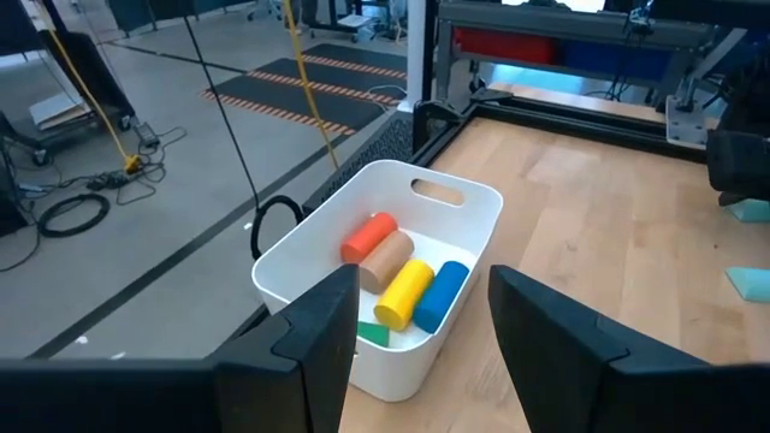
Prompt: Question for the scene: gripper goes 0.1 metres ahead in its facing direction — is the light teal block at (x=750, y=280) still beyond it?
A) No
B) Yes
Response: B)

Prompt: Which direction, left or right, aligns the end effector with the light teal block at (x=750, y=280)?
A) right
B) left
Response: A)

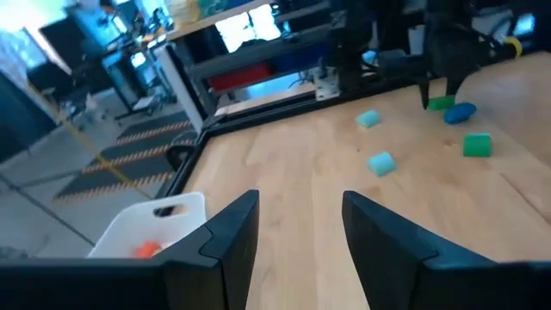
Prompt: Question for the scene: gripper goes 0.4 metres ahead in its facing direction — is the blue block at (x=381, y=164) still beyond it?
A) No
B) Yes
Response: A)

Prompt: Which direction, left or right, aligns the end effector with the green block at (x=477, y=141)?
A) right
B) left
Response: A)

